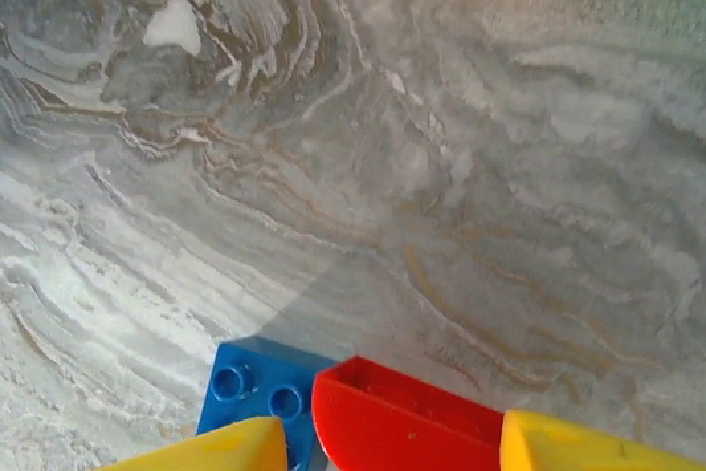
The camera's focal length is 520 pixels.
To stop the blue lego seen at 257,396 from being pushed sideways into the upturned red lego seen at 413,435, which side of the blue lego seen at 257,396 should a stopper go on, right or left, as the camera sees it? right
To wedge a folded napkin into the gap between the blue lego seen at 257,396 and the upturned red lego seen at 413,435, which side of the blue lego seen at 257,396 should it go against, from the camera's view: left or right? right
